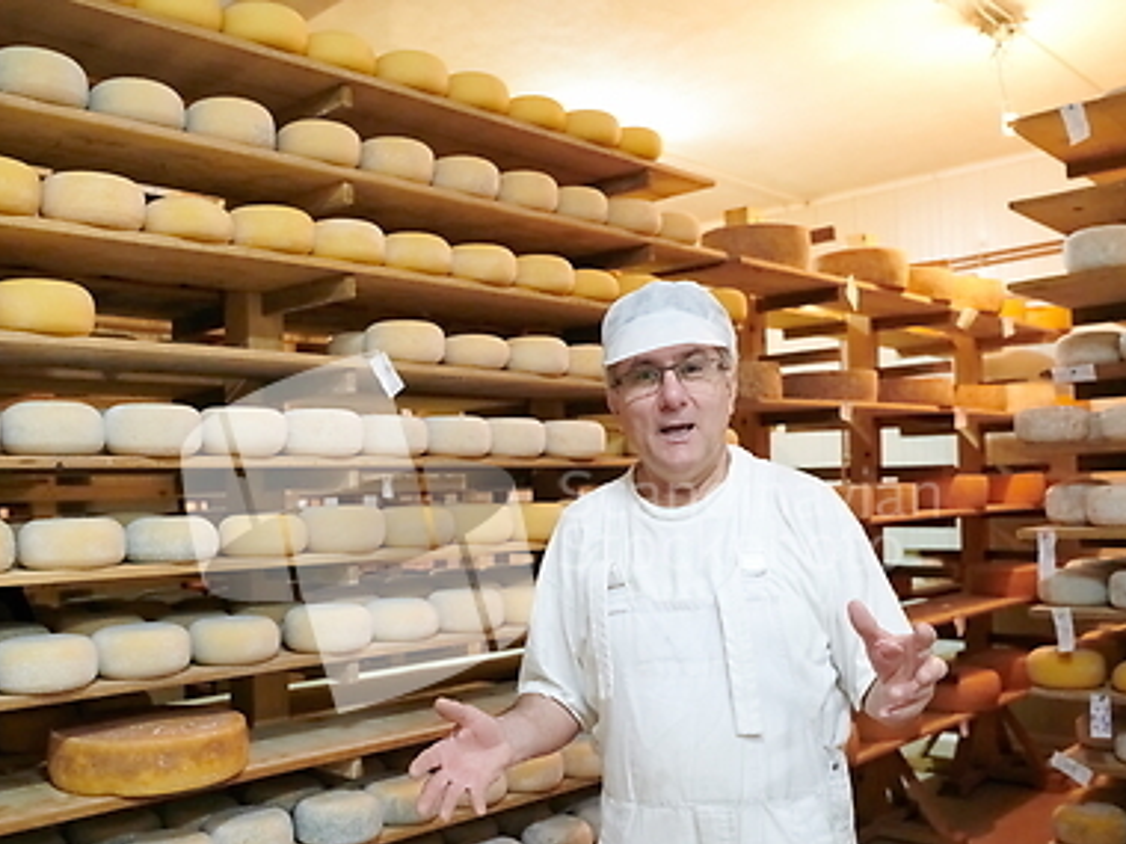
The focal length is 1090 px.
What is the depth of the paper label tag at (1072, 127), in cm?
294.7
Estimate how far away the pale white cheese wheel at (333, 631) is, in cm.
252.7
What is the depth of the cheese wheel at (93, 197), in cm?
220.9
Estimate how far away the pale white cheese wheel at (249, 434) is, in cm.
237.9
